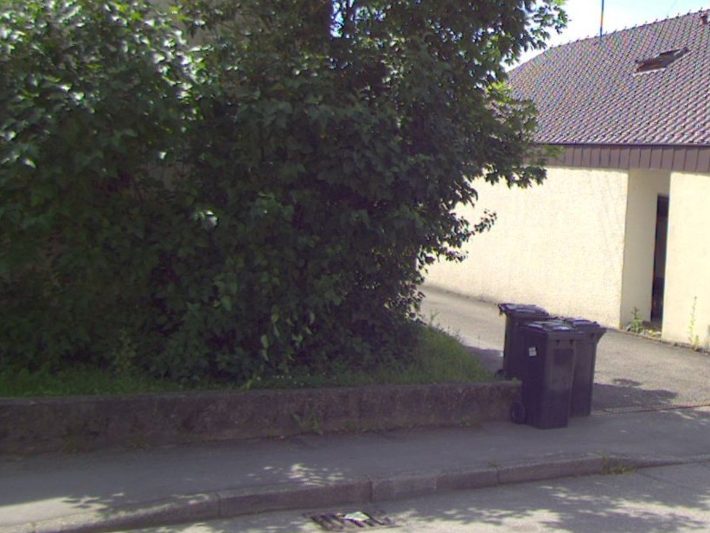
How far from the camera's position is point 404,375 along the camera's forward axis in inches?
315

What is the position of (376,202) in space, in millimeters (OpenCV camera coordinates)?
(221, -582, 8082)

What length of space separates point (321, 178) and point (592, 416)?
11.2 feet

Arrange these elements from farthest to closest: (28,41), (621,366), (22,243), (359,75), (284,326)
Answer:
(621,366) → (359,75) → (284,326) → (22,243) → (28,41)

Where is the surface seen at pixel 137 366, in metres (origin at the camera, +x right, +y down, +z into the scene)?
(-1.82, 0.82, 7.66)

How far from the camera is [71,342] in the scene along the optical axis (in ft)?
24.9

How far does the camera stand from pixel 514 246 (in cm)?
1731

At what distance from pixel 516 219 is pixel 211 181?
1067cm

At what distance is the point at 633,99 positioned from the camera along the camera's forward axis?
1632 cm

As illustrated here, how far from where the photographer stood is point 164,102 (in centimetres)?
687

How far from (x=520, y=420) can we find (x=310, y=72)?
3.62 meters

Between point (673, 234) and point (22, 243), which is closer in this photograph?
point (22, 243)

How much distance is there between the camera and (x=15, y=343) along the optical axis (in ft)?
24.5

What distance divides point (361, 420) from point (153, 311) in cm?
213

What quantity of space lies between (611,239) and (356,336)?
7.48m

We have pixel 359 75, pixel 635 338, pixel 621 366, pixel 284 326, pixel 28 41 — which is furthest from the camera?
pixel 635 338

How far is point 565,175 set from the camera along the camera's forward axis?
1580 cm

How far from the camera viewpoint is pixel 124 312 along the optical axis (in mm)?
7736

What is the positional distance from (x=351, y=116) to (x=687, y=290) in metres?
7.84

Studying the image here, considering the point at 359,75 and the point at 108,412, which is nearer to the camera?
the point at 108,412

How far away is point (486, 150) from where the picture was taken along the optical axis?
353 inches

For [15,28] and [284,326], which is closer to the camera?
[15,28]

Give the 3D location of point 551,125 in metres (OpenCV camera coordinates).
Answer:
(4.05, -2.80, 17.25)
